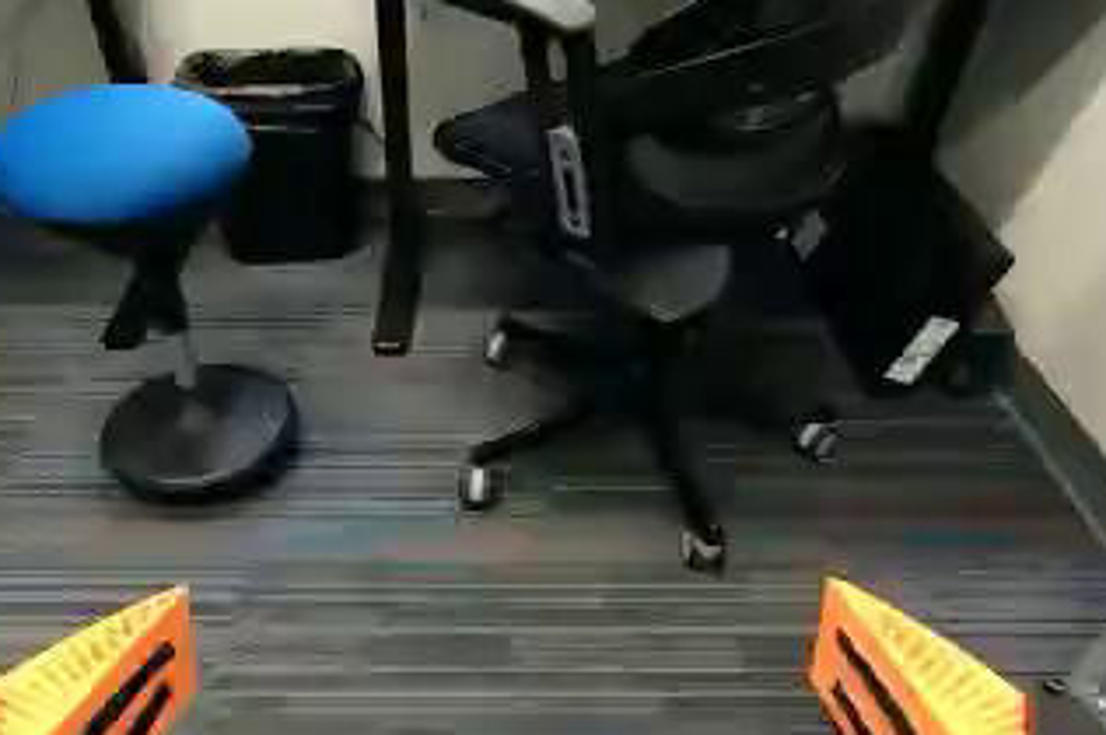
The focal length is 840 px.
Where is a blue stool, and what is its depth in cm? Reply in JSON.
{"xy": [117, 166], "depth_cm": 100.5}
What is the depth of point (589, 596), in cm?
123.6
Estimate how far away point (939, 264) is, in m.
1.549
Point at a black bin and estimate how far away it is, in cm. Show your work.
Location: (295, 208)
Endpoints: (269, 54), (269, 260)
Size in pixels = 260 − 54 = 206 px
Actual size ≈ 44.4 cm
Distance = focal length × actual size / size in pixels = 840 × 44.4 / 206 = 181.0 cm
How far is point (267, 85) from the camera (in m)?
1.844
